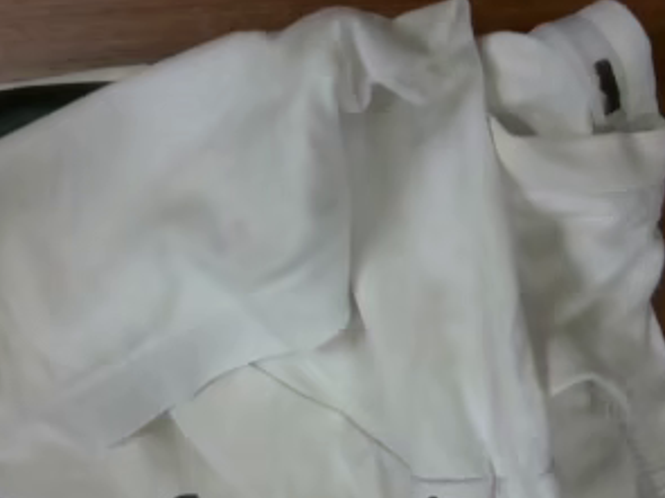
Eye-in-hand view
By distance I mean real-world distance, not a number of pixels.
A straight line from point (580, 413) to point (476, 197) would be 6 cm long.
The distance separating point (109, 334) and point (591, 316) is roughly 13 cm.
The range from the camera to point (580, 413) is 19 cm.
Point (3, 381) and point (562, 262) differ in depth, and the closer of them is point (562, 262).
